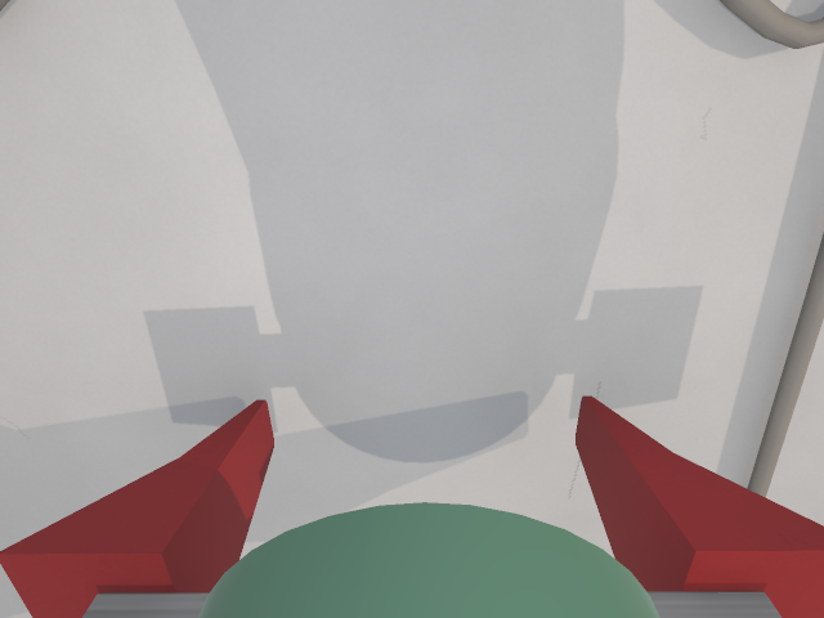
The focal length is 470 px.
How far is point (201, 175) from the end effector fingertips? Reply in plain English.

About 7.9 cm from point (201, 175).

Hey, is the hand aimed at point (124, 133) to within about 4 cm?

No.

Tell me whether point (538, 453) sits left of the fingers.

No.

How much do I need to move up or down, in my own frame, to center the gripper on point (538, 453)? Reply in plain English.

Offset is 1.7 cm down.

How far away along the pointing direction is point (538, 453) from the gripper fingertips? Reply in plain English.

0.6 cm ahead.

